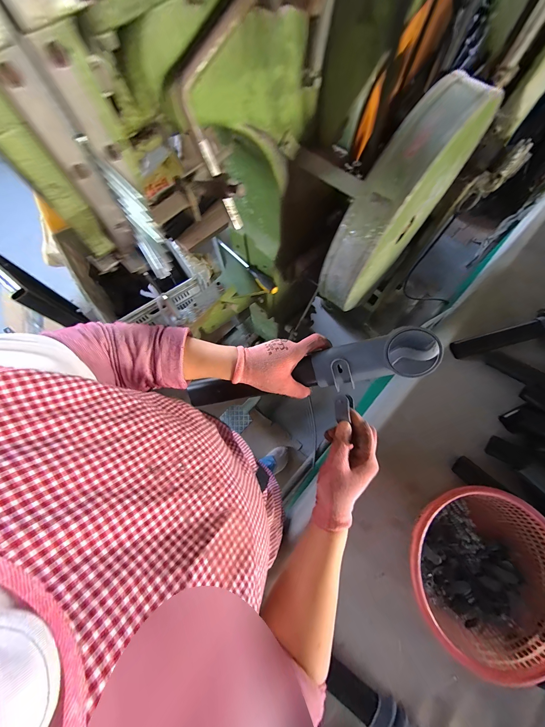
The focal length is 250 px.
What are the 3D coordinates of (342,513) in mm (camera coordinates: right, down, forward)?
(91, 194, 318)

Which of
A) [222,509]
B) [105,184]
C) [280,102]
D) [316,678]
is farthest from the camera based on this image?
[280,102]

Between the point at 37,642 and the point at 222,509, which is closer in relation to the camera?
the point at 37,642

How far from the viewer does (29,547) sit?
139 mm

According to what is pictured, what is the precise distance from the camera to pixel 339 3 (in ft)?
0.945

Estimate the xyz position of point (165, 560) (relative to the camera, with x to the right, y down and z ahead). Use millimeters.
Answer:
(-78, 144, 180)

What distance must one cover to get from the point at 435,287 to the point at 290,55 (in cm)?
159.2

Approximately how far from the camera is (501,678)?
0.424 metres

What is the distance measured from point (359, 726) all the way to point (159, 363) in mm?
778

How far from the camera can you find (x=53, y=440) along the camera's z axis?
7.08 inches

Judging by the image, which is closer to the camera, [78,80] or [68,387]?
[78,80]

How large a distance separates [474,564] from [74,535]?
0.744 m

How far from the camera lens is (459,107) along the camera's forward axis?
0.342 meters

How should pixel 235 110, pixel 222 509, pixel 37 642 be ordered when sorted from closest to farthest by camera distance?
pixel 37 642, pixel 222 509, pixel 235 110

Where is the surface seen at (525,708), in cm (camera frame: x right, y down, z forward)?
(50.1, 68.2, 48.7)

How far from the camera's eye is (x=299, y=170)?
0.453 metres

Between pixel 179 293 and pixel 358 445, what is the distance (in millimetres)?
1094

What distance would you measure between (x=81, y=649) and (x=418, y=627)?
69.1 cm

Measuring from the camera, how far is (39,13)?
0.374ft

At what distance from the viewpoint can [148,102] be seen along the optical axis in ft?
0.776

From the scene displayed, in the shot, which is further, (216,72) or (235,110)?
(235,110)

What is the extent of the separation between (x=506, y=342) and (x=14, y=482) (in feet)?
3.136

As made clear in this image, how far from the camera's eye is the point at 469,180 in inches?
26.41
